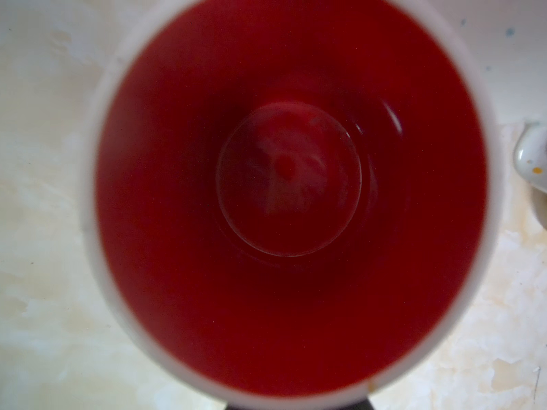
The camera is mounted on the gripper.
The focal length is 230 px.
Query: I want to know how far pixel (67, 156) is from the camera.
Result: 11.7 centimetres
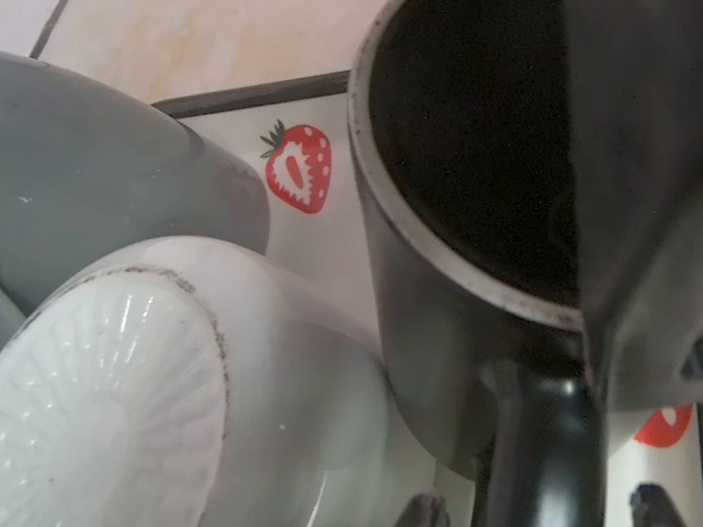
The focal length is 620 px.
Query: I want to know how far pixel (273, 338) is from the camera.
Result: 14.5 centimetres
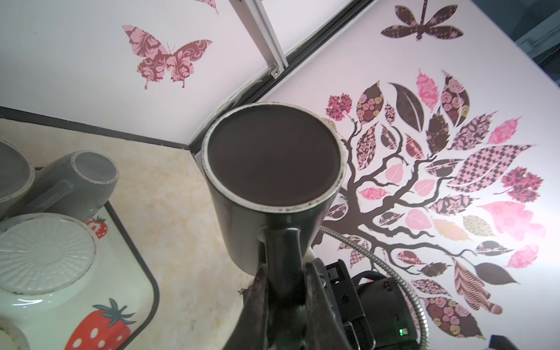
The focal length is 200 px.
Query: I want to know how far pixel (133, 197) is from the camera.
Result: 40.0 centimetres
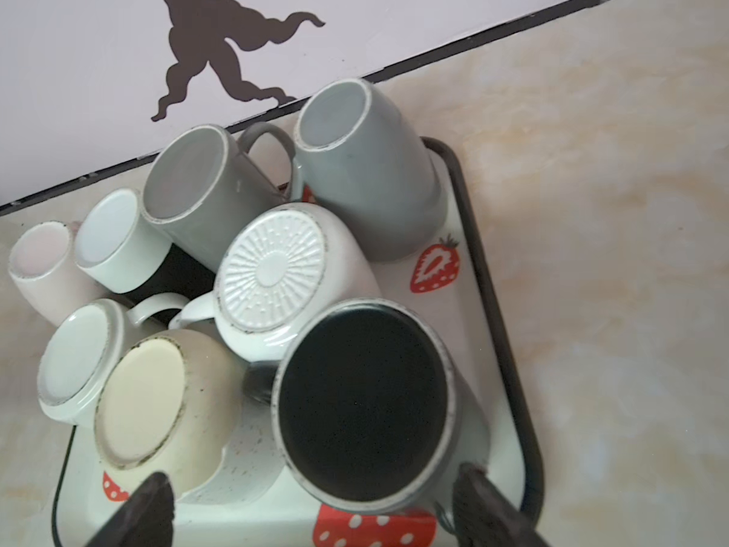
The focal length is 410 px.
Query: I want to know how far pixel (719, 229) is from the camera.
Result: 24.6 centimetres
